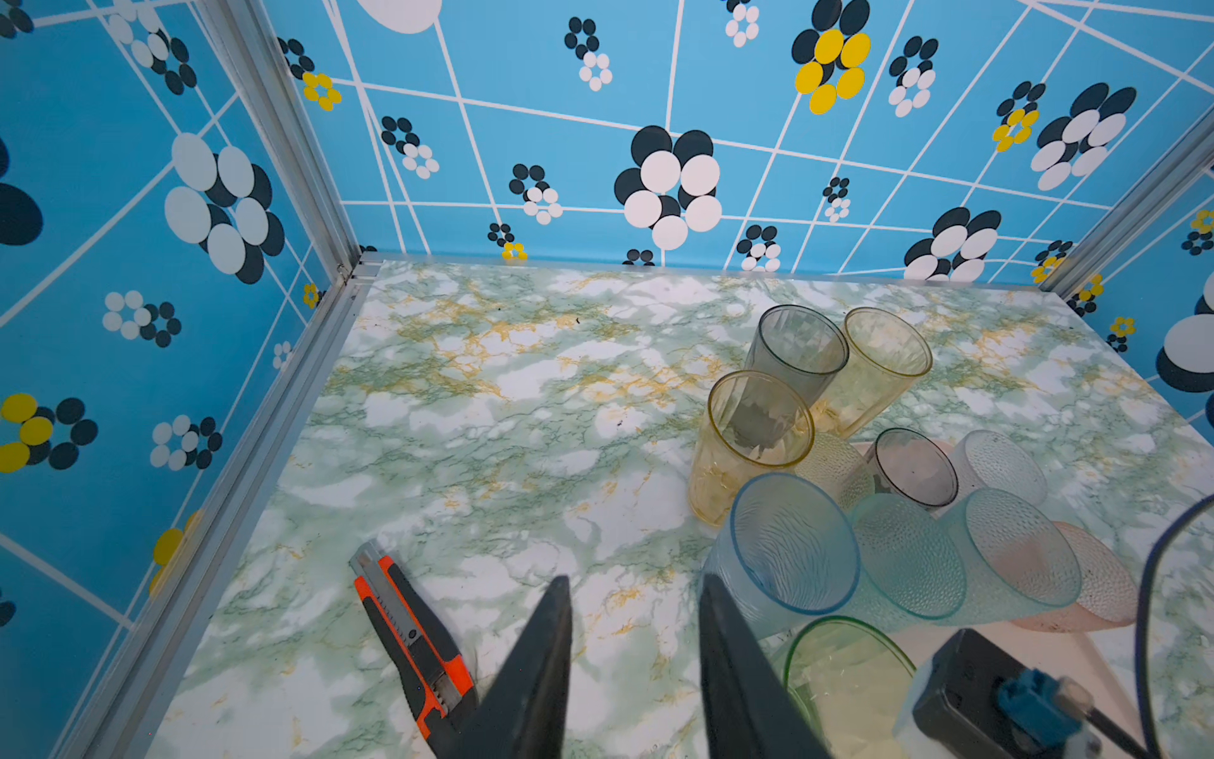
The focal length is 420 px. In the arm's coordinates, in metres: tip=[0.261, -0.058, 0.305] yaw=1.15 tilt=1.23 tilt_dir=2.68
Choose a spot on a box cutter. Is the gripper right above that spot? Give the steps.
Box cutter: at (419, 644)
Going straight down, the gripper lands at: (580, 729)
Gap right in the picture ≈ -0.122 m
Gap up in the picture ≈ 0.044 m
Picture right, in the arm's axes = (cos(yaw), sin(yaw)) = (cos(1.15), sin(1.15)) = (0.408, 0.913)
Picture up, in the arm's axes = (-sin(yaw), cos(yaw)) = (-0.913, 0.408)
Move = gap right * picture right + gap up * picture up = -0.122 * (0.408, 0.913) + 0.044 * (-0.913, 0.408) = (-0.090, -0.093) m
Target = tip + move = (0.261, -0.058) + (-0.090, -0.093) = (0.171, -0.151) m
Distance to move = sqrt((-0.090)^2 + (-0.093)^2) = 0.129 m
Lined up (within 0.02 m)? 0.129 >= 0.02, so no
